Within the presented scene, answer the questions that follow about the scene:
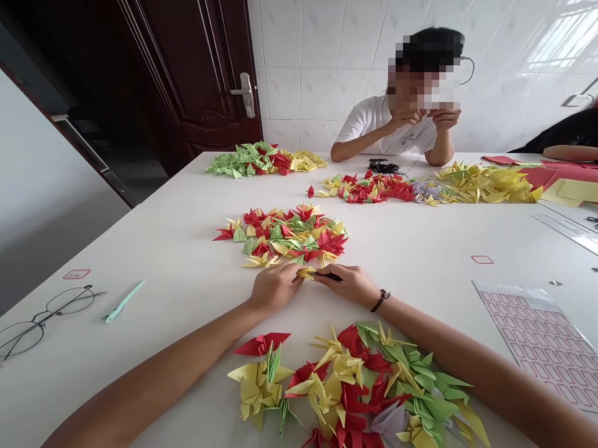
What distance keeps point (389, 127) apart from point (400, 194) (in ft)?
1.054

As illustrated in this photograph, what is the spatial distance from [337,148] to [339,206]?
47.9cm

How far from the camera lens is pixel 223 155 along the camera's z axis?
3.058ft

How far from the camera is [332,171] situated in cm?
80.1

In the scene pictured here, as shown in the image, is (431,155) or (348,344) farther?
(431,155)

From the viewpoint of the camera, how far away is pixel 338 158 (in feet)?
2.907

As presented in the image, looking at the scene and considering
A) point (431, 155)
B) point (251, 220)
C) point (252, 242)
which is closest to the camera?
point (252, 242)

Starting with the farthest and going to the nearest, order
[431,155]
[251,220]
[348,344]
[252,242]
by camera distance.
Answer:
1. [431,155]
2. [251,220]
3. [252,242]
4. [348,344]

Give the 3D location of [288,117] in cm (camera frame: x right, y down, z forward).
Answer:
(-9.3, -119.6, 167.8)

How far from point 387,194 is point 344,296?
18.78 inches

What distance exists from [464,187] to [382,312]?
672 mm

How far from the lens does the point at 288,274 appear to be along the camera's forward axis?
0.985 feet

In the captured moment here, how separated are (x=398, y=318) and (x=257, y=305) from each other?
206 mm

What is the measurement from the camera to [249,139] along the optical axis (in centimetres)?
175.0

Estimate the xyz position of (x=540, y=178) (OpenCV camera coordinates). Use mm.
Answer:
(903, -224, 735)

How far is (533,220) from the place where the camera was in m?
0.596

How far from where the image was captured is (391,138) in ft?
3.056

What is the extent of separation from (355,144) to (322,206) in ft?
1.531

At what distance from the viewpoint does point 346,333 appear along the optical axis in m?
0.281

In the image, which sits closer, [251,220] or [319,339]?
[319,339]

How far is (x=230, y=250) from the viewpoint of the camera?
17.10 inches

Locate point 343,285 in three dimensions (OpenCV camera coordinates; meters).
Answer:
(0.070, 0.128, 0.308)
